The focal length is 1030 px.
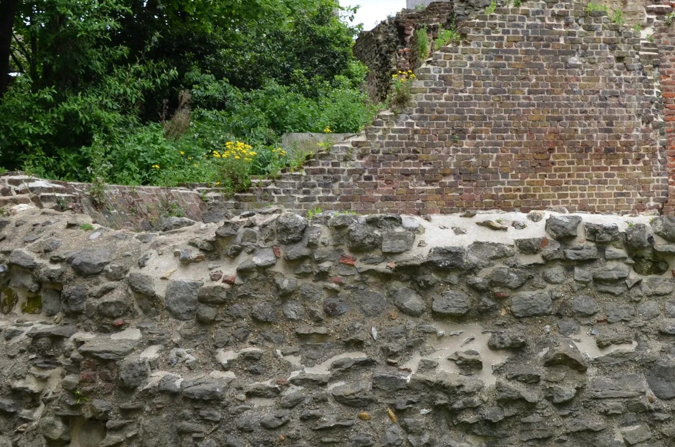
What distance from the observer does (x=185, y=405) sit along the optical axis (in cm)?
656

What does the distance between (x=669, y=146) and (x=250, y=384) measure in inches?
338

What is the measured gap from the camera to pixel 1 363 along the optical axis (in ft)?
24.7

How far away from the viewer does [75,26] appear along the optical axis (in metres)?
18.0

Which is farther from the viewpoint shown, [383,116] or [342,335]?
[383,116]

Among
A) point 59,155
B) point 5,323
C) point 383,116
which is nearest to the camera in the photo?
point 5,323

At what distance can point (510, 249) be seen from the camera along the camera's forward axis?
6486 millimetres

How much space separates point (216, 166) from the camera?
15093 millimetres

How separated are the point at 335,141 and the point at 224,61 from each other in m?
10.4

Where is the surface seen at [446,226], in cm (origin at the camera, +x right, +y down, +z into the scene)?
(71, 2, 665)

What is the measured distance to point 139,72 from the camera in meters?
20.3

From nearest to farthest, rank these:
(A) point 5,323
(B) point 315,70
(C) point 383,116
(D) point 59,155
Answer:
1. (A) point 5,323
2. (C) point 383,116
3. (D) point 59,155
4. (B) point 315,70

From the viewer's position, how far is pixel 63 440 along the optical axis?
23.3 ft

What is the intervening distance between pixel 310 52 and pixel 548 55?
14869mm

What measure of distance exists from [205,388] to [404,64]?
11.1m

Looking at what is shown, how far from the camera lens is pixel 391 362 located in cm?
643

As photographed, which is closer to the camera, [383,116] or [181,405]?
[181,405]

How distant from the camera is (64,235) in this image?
7695 mm

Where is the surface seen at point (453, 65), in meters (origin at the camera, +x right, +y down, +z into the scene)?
(1.42, -1.94, 12.49)

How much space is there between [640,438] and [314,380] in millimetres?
2085

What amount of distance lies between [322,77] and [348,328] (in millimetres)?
20012

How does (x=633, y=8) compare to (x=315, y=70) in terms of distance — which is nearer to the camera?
(x=633, y=8)

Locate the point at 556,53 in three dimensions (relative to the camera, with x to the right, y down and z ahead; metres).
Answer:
(2.74, -2.13, 12.64)
